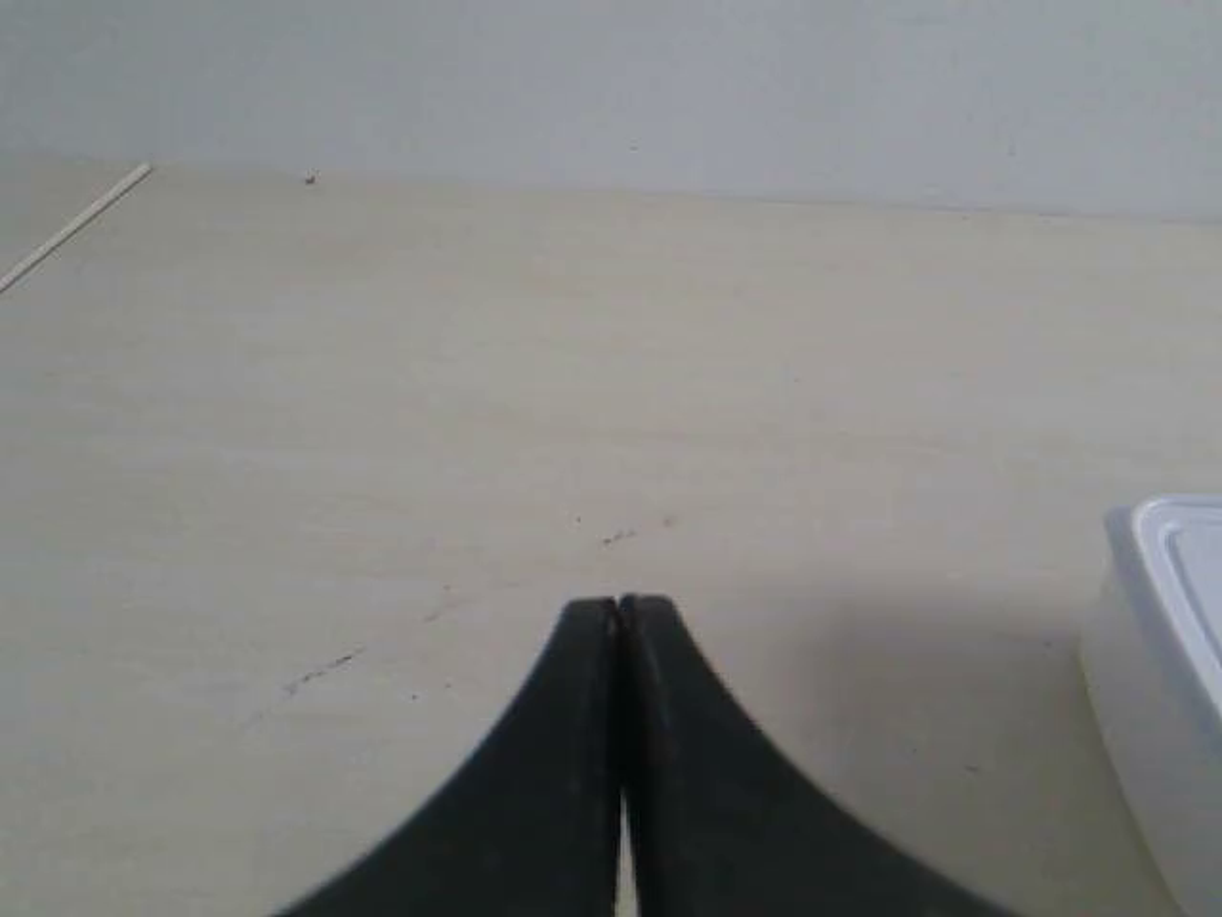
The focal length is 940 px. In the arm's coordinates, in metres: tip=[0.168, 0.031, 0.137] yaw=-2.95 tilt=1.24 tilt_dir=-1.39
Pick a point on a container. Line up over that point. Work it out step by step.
Container: at (1165, 669)
Going straight down, the gripper lands: below the image
Offset right in the image ≈ 0.157 m
Offset up in the image ≈ 0.087 m
Image right, in the arm's axes = (cos(yaw), sin(yaw)) = (cos(-2.95), sin(-2.95)) = (-0.982, -0.190)
Image up, in the arm's axes = (-sin(yaw), cos(yaw)) = (0.190, -0.982)
Move = offset right · image right + offset up · image up = 0.157 · (-0.982, -0.190) + 0.087 · (0.190, -0.982) = (-0.138, -0.115) m
Target = tip + move = (0.168, 0.031) + (-0.138, -0.115) = (0.030, -0.084) m
Distance to move = √((-0.138)² + (-0.115)²) = 0.180 m
Lined up to begin with (within 0.02 m)? 0.180 ≥ 0.02, so no
